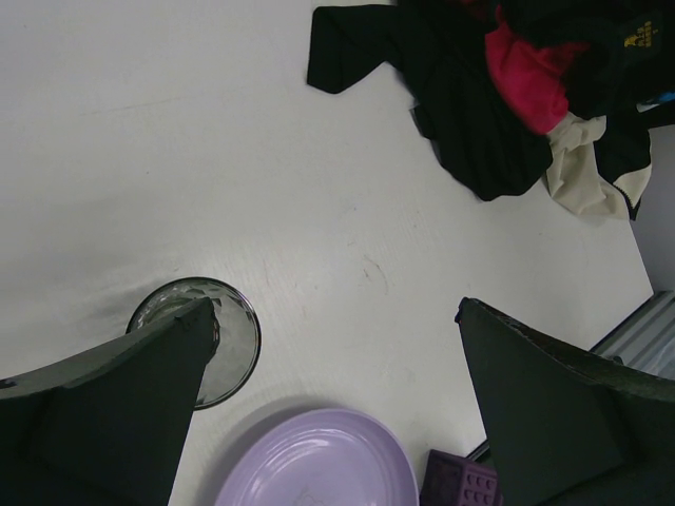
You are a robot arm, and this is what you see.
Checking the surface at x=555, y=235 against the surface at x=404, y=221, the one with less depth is the surface at x=404, y=221.
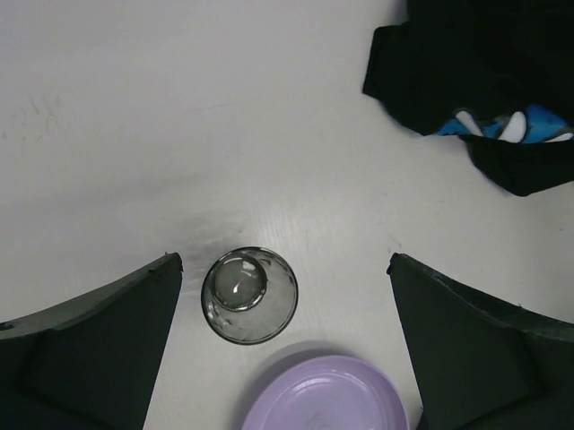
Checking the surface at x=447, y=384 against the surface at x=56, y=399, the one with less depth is the surface at x=56, y=399.
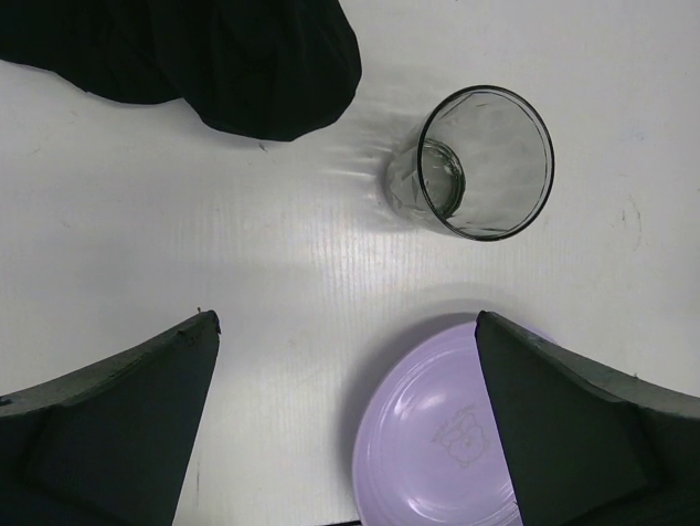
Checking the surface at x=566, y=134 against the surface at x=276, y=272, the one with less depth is the surface at x=276, y=272.
